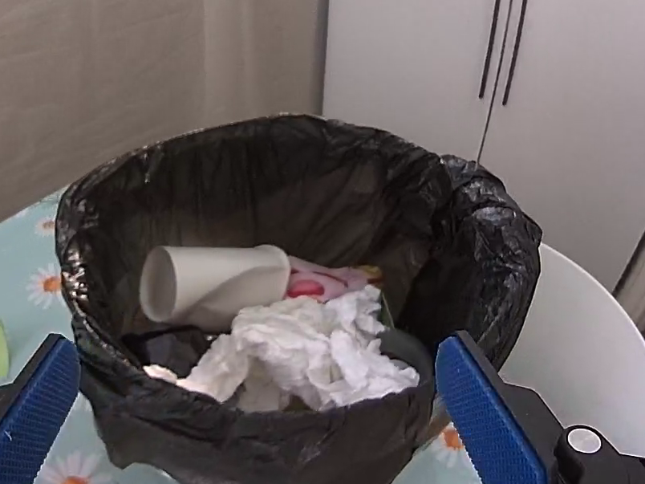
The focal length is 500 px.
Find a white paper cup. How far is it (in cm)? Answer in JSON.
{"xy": [188, 286], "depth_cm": 31.8}
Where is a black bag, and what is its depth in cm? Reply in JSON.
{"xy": [330, 192], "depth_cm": 36.5}
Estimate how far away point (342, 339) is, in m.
0.255
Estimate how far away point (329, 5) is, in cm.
128.0
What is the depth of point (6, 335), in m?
0.411
